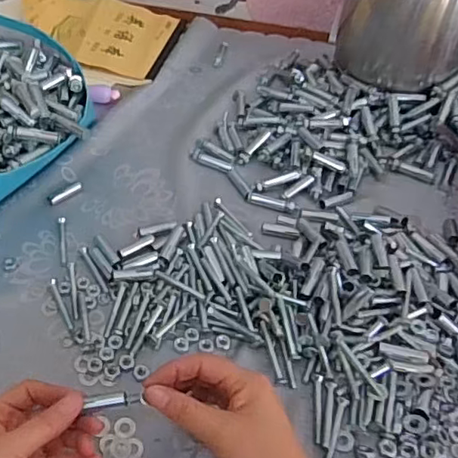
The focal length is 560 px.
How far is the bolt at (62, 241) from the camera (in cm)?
55.3
